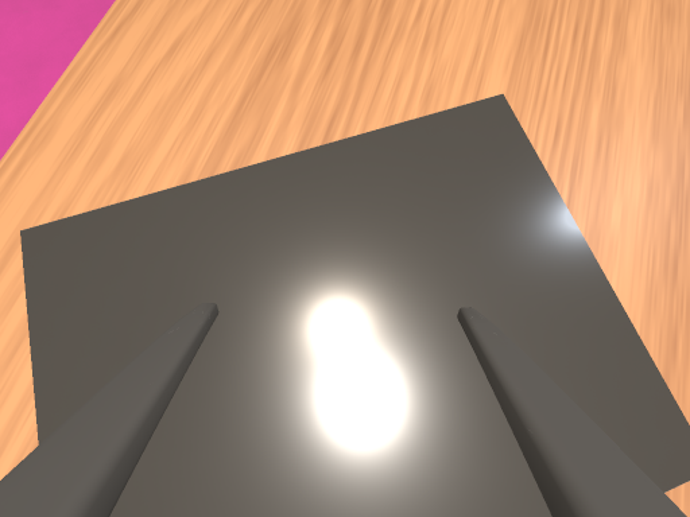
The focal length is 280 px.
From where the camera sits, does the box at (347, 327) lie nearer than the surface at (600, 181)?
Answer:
Yes.
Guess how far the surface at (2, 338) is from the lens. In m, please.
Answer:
0.139
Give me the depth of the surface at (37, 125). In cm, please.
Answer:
16.8
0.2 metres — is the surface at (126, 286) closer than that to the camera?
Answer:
Yes.
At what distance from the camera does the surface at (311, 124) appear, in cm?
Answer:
17.3
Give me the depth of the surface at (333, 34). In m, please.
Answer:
0.190
